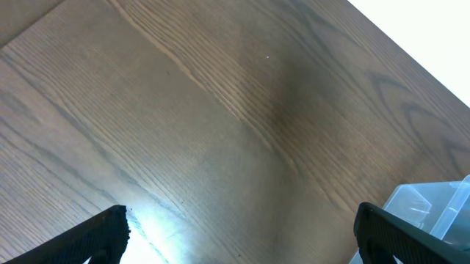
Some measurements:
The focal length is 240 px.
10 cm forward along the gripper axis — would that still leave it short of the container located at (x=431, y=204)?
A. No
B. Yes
B
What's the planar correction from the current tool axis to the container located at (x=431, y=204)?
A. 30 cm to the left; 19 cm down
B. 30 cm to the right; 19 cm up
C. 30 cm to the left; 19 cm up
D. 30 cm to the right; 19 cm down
D
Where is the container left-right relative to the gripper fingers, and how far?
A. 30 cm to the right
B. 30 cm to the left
A
